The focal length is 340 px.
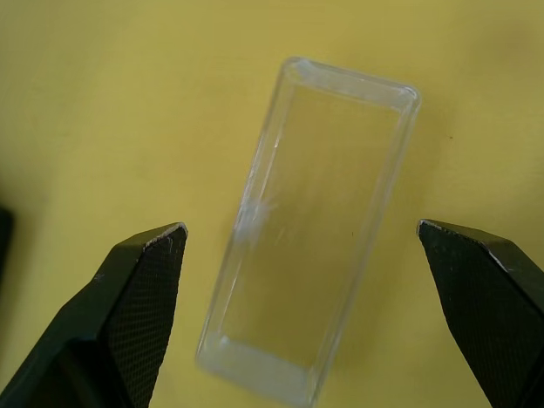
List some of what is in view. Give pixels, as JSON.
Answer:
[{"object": "clear cover", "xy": [309, 228]}]

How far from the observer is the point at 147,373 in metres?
0.071

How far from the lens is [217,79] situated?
109 millimetres

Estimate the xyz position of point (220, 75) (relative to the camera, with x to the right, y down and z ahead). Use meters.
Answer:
(-0.017, -0.041, 0.108)

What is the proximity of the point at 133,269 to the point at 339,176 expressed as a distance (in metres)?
0.064

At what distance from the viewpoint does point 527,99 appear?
0.091 m

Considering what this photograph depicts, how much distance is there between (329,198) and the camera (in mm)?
105

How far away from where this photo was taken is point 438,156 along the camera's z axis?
0.316ft

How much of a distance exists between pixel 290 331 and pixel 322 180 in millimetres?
48

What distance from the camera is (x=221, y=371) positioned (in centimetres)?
10.6

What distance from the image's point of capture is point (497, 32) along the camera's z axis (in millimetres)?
91

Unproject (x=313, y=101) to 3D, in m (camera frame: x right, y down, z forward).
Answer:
(0.013, -0.031, 0.104)

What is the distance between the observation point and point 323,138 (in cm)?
10.5

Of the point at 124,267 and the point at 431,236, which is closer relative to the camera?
the point at 124,267

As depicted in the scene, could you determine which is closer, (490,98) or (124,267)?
(124,267)

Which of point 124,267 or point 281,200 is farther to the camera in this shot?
point 281,200

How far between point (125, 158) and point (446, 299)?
0.107 m

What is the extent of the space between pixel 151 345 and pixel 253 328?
4.1 cm
